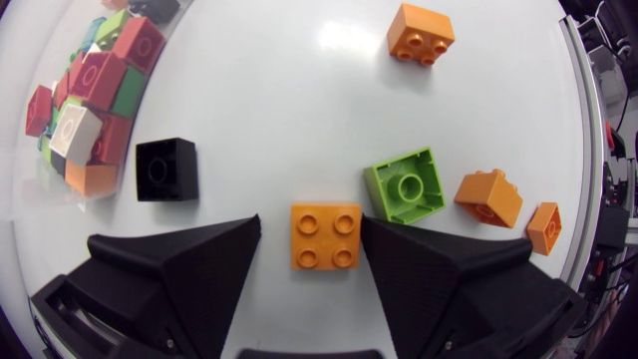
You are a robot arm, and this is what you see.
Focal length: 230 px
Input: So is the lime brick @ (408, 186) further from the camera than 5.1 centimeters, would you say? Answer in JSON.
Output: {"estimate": true}
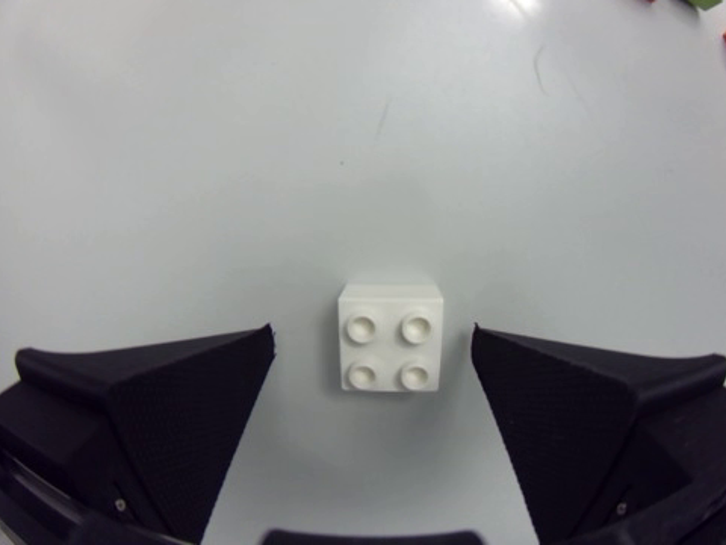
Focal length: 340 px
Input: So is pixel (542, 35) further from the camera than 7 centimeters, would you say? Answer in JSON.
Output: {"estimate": true}
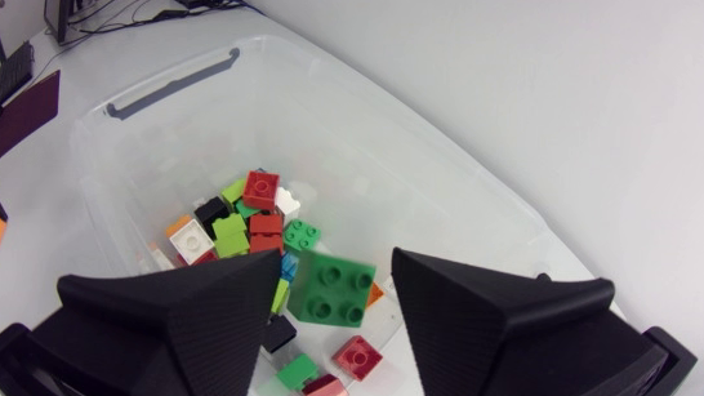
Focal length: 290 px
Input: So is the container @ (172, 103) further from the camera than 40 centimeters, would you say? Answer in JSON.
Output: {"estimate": false}
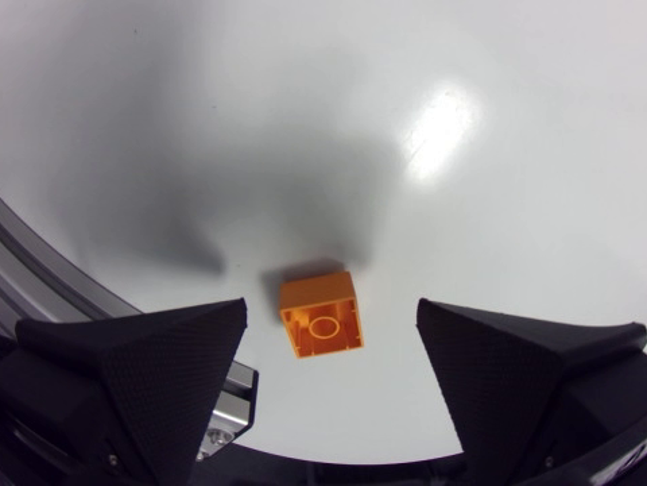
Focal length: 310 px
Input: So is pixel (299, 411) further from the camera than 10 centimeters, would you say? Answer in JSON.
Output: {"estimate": true}
